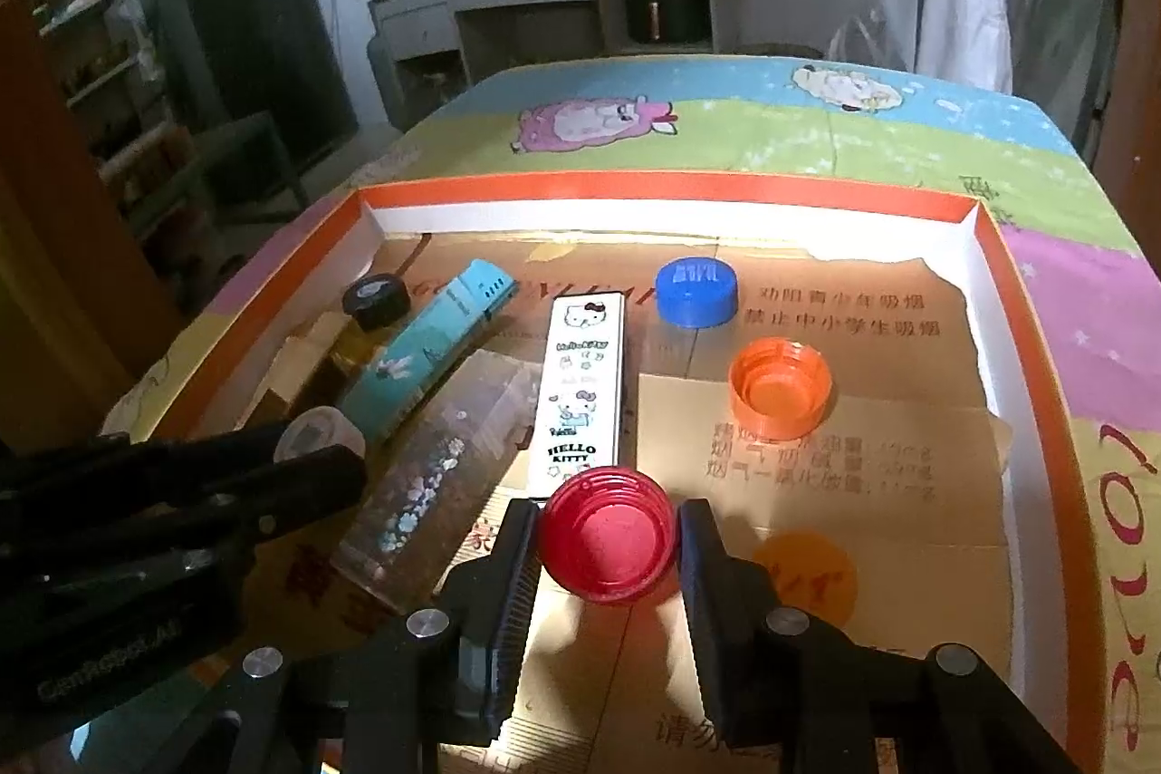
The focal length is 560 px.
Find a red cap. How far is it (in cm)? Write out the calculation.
Pixel: (610, 544)
Opposite edges: (608, 465), (608, 605)
Size in the image = 605 - 465 = 140 px
True size ~ 3.2 cm
Distance = focal length * true size / size in the image = 560 * 3.2 / 140 = 12.8 cm
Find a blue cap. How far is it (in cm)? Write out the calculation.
Pixel: (696, 292)
Opposite edges: (655, 293), (737, 293)
Size in the image = 737 - 655 = 82 px
True size ~ 2.9 cm
Distance = focal length * true size / size in the image = 560 * 2.9 / 82 = 19.8 cm
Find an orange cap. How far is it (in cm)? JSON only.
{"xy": [782, 387], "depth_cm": 16.2}
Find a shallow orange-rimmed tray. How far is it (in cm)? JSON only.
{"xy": [1068, 476], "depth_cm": 10.6}
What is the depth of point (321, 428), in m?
0.155
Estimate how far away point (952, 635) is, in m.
0.111
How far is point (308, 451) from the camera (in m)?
0.151
